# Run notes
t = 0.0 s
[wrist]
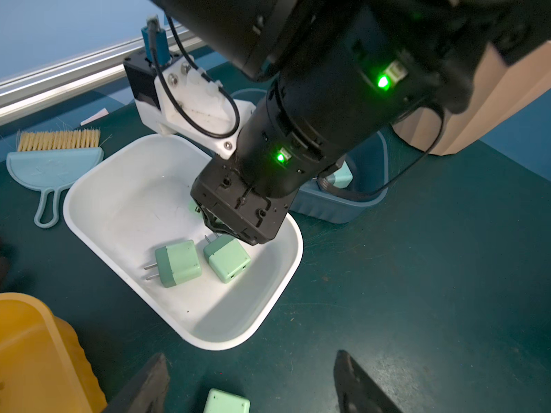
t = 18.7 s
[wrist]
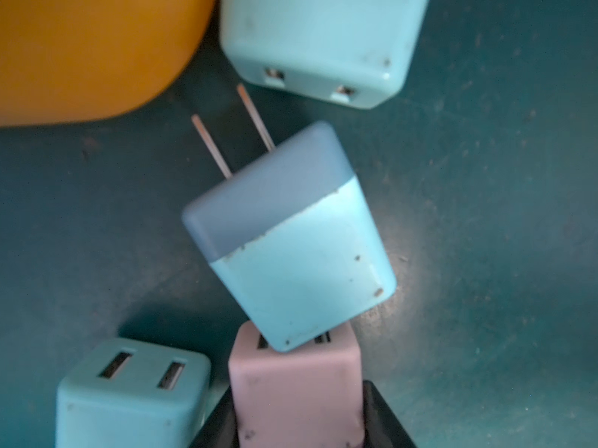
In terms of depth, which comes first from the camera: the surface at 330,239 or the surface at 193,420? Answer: surface at 330,239
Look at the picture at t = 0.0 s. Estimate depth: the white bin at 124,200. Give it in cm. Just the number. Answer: 28.3
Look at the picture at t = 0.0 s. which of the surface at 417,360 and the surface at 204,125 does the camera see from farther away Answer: surface at 417,360
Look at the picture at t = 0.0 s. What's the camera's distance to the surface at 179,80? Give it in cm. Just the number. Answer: 14.6
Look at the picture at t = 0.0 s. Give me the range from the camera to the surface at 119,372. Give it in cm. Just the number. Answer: 20.3
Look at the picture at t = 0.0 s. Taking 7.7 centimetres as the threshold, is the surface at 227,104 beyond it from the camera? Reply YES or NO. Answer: YES
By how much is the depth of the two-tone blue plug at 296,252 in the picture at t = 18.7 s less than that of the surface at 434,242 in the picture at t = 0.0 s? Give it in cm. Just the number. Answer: 30.2
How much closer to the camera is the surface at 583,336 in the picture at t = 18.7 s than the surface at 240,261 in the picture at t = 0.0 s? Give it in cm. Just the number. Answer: 15.9
